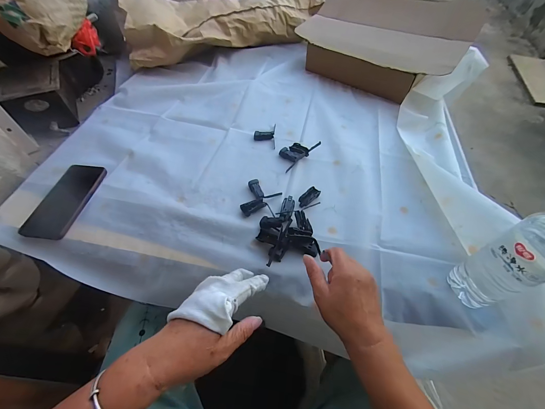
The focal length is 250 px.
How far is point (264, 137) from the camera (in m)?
0.58
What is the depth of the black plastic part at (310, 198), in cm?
47.3
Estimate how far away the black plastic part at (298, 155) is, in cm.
54.6
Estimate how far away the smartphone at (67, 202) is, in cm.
47.0
